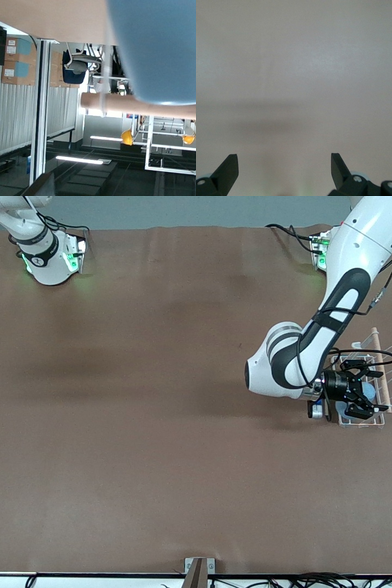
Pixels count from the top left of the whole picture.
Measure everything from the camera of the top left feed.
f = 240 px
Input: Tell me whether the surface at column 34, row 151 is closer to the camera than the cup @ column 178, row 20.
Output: no
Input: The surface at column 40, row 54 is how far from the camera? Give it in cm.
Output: 96.4 cm
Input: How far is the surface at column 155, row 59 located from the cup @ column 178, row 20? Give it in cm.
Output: 2.1 cm
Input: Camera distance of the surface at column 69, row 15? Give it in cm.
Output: 57.2 cm
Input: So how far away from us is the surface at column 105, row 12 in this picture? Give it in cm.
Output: 52.3 cm
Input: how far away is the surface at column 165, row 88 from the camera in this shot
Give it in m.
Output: 0.114 m
